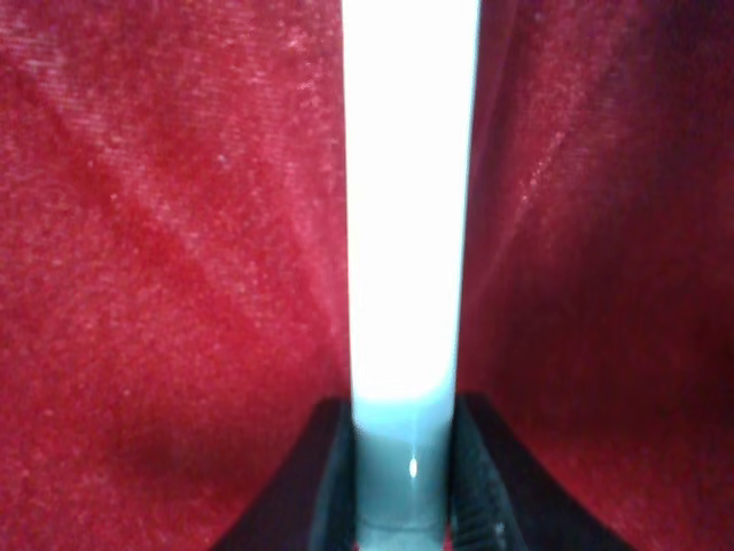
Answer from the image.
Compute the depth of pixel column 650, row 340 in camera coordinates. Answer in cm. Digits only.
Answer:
16.7
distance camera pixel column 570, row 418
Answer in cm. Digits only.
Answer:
17.9
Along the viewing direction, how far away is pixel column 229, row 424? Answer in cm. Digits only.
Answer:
17.8
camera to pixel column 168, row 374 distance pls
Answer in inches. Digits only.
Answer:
6.7
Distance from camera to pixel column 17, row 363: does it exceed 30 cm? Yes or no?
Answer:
no
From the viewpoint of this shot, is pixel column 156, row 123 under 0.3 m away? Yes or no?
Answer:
yes
